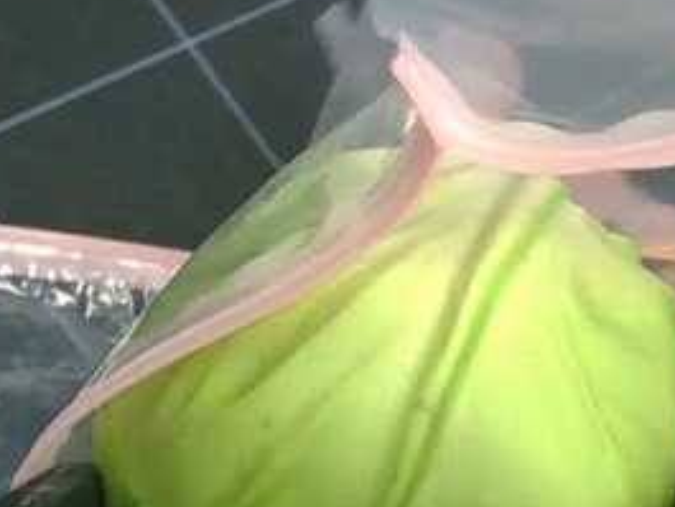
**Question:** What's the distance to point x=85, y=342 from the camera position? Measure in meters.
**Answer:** 0.350 meters

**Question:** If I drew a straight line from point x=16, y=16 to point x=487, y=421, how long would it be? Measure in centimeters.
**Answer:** 32.1 centimeters

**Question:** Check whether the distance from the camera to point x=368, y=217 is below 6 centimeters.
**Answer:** no

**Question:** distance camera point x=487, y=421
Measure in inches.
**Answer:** 4.9 inches

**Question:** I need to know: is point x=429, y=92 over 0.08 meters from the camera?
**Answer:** yes

